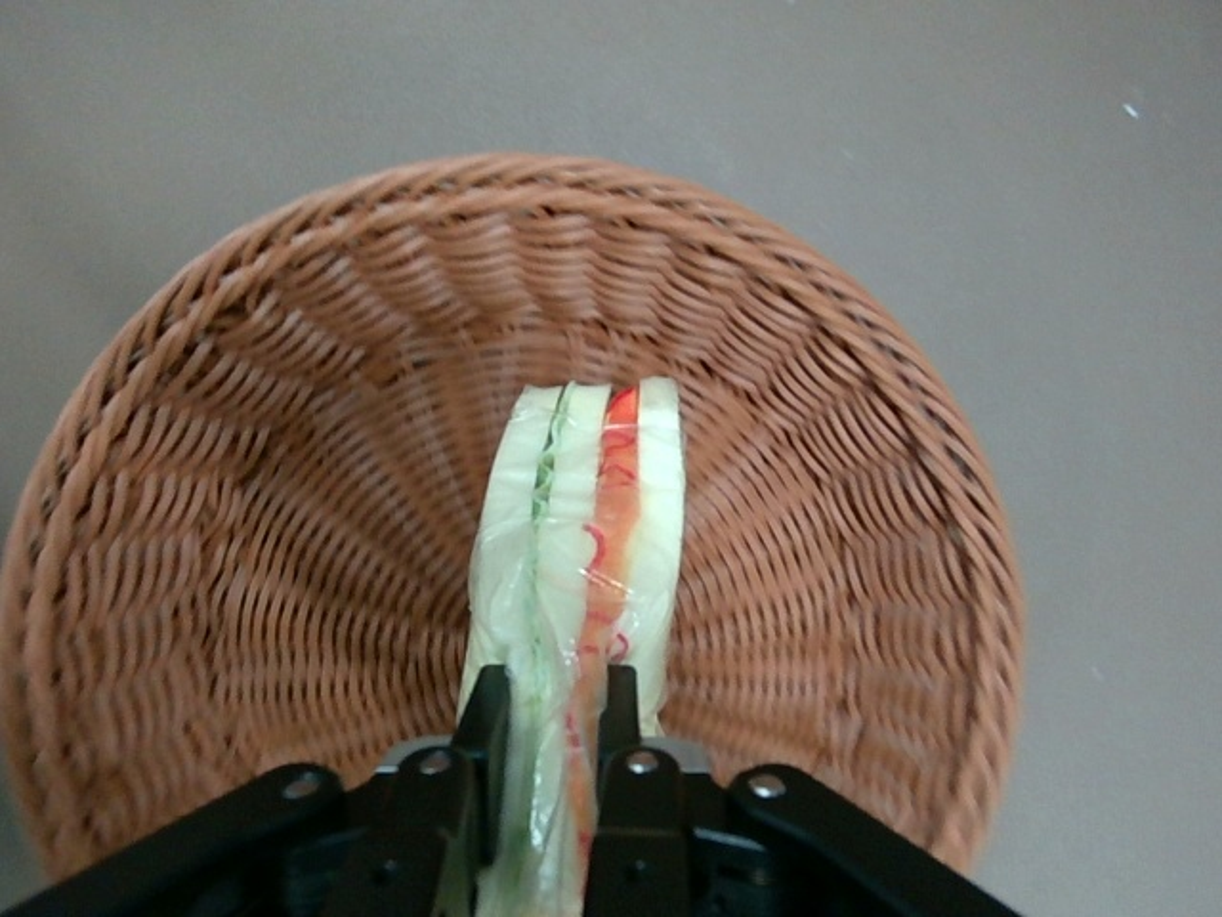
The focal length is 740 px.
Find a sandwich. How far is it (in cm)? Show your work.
Location: (583, 556)
Opposite edges: (468, 638), (667, 655)
Size in the image = sqrt((667 - 468)^2 + (655 - 638)^2) = 200 px
Physical size ≈ 4.4 cm
Depth = focal length * physical size / size in the image = 740 * 4.4 / 200 = 16.3 cm
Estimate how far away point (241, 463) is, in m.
0.238
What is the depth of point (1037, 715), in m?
0.276
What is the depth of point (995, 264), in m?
0.258
